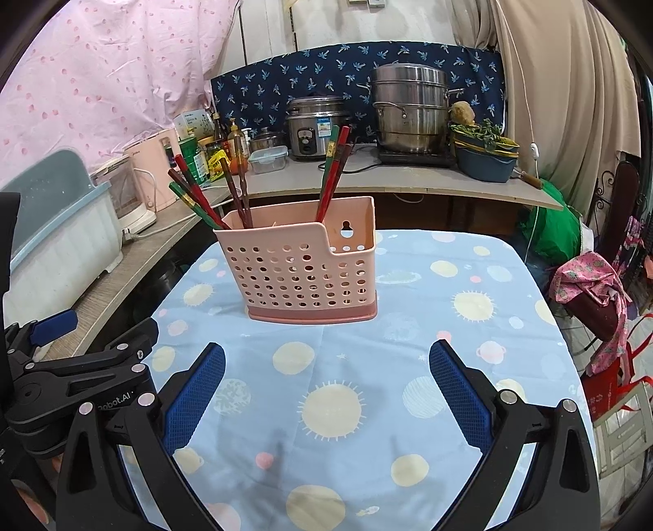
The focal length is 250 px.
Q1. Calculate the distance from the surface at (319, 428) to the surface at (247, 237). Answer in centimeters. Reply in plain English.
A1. The surface at (319, 428) and the surface at (247, 237) sit about 22 centimeters from each other.

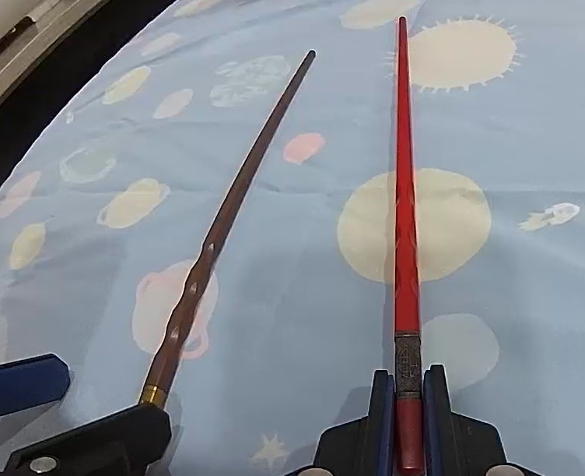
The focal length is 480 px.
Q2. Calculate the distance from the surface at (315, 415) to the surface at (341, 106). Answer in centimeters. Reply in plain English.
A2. The surface at (315, 415) and the surface at (341, 106) sit about 14 centimeters from each other.

